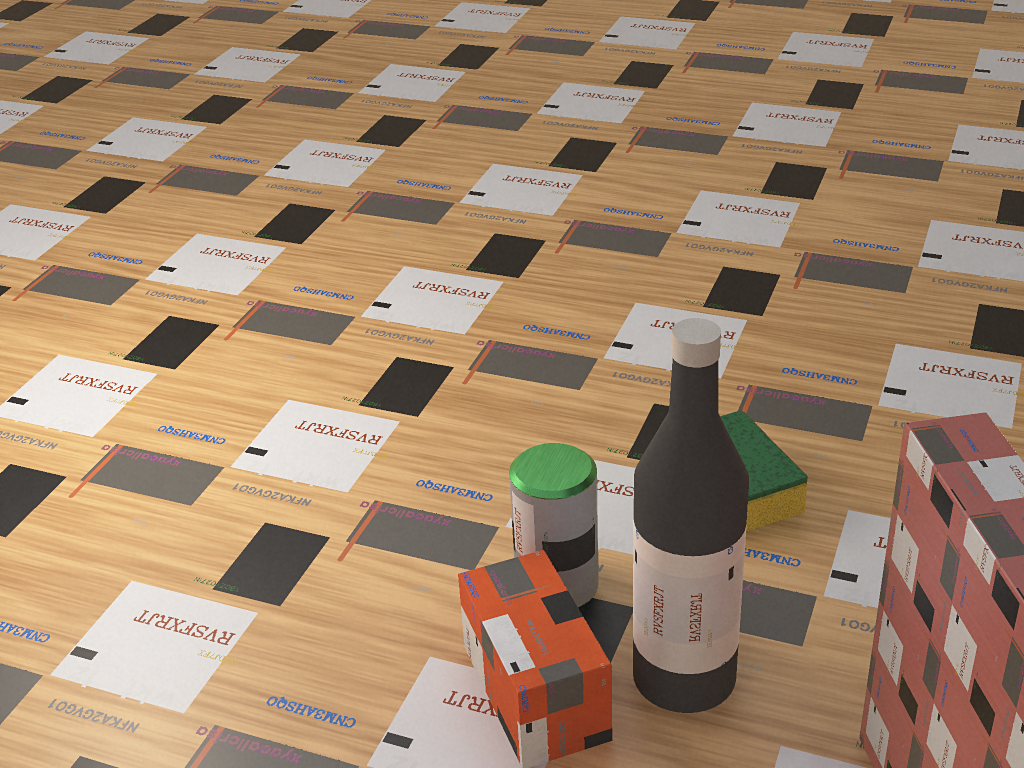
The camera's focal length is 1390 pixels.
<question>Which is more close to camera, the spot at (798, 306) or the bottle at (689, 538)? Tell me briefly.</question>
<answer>That's the bottle at (689, 538).</answer>
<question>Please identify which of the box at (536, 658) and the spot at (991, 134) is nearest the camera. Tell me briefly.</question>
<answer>I'd say the box at (536, 658).</answer>
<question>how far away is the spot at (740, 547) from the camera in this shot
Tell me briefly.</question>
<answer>Approximately 93.1 cm.</answer>
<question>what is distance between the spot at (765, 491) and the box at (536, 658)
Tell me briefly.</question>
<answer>Straight line: 28.9 cm.</answer>
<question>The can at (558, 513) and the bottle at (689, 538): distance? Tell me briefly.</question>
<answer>They're about 14.6 cm apart.</answer>
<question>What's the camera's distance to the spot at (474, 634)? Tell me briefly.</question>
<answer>Its depth is about 101.2 cm.</answer>
